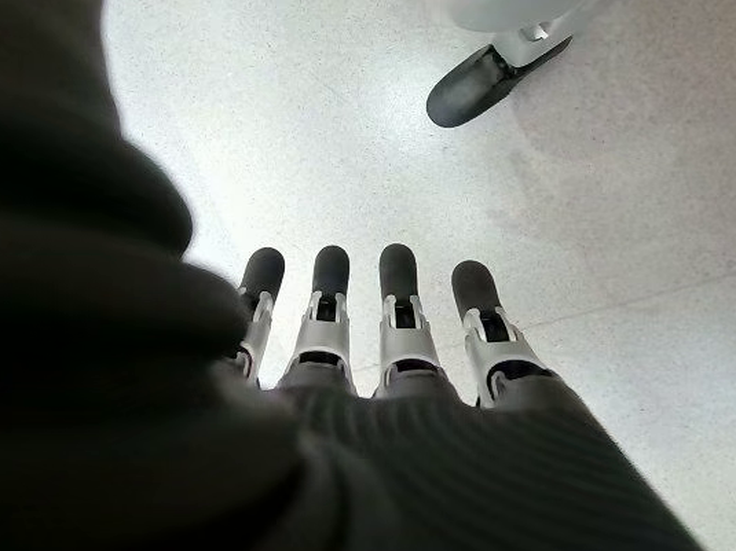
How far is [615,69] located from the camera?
481 mm

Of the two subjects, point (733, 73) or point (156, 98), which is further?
point (156, 98)

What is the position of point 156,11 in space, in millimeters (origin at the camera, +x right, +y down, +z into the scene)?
(-352, -441, 640)

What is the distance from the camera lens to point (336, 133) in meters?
0.610

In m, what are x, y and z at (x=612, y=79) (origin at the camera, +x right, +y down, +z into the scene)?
(0.275, -0.223, 0.484)

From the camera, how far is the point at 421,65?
1.859 feet

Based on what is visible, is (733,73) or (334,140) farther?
(334,140)

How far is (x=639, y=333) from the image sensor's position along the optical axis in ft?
1.757

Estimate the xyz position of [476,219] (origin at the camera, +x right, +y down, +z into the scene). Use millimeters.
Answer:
(145, -77, 566)

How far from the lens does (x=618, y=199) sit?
1.675 feet

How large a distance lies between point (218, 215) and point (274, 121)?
0.627 feet

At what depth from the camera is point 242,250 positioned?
698mm

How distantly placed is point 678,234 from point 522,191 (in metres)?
0.174

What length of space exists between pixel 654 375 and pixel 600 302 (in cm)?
10.8

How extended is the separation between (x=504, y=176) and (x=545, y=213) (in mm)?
69

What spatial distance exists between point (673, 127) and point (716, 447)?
385 millimetres

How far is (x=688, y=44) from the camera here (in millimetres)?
460

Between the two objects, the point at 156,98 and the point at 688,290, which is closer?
the point at 688,290

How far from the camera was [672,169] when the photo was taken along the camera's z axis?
0.489 m

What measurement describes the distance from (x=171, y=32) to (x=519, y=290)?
2.227 ft

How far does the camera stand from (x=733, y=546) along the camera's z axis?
54.6 cm
